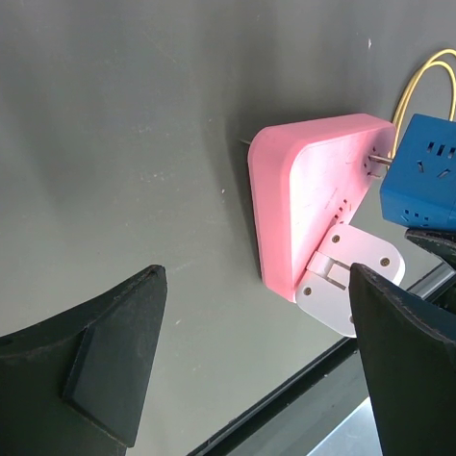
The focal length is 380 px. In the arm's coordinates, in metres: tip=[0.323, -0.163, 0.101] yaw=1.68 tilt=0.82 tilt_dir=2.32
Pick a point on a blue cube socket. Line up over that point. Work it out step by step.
Blue cube socket: at (440, 182)
Going straight down, the gripper lands at: (157, 212)
Gap right in the image: about 0.137 m
Gap up in the image: about 0.011 m
Image right, in the arm's axes = (cos(yaw), sin(yaw)) = (cos(1.68), sin(1.68)) = (-0.109, 0.994)
Image up, in the arm's axes = (-sin(yaw), cos(yaw)) = (-0.994, -0.109)
Move = gap right * image right + gap up * image up = 0.137 * (-0.109, 0.994) + 0.011 * (-0.994, -0.109) = (-0.026, 0.135) m
Goal = tip + move = (0.323, -0.163) + (-0.026, 0.135) = (0.297, -0.028) m
Distance to move = sqrt((-0.026)^2 + 0.135^2) = 0.137 m
Lined up to begin with (within 0.02 m)? 0.137 >= 0.02, so no
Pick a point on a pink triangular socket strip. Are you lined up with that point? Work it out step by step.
Pink triangular socket strip: at (310, 166)
Going straight down, the gripper lands at: (157, 212)
Gap right in the image: about 0.072 m
Gap up in the image: about 0.023 m
Image right, in the arm's axes = (cos(yaw), sin(yaw)) = (cos(1.68), sin(1.68)) = (-0.109, 0.994)
Image up, in the arm's axes = (-sin(yaw), cos(yaw)) = (-0.994, -0.109)
Move = gap right * image right + gap up * image up = 0.072 * (-0.109, 0.994) + 0.023 * (-0.994, -0.109) = (-0.031, 0.069) m
Goal = tip + move = (0.323, -0.163) + (-0.031, 0.069) = (0.292, -0.094) m
Distance to move = sqrt((-0.031)^2 + 0.069^2) = 0.076 m
Lined up (within 0.02 m)? 0.076 >= 0.02, so no
